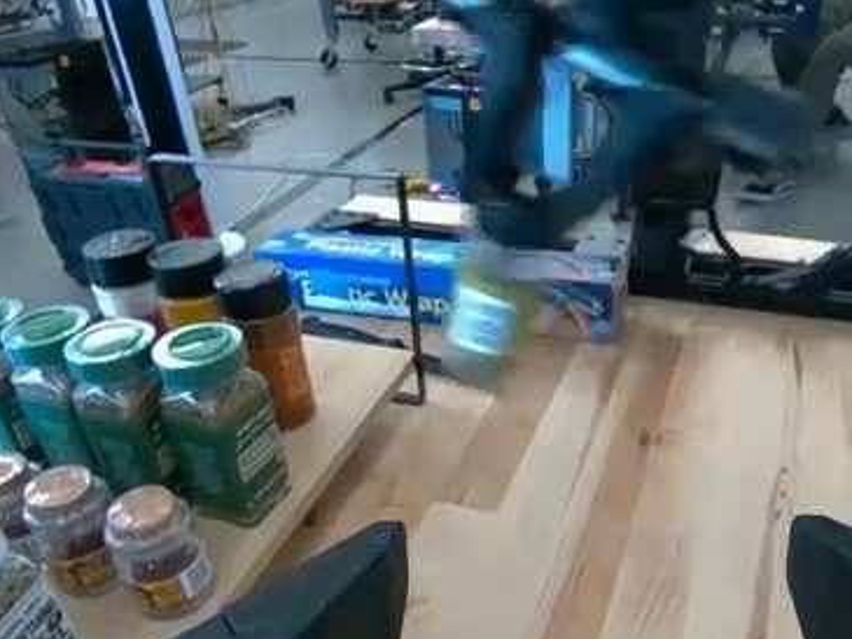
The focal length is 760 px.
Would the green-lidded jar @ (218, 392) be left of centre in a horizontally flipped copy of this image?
no
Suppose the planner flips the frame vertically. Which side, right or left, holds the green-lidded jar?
left
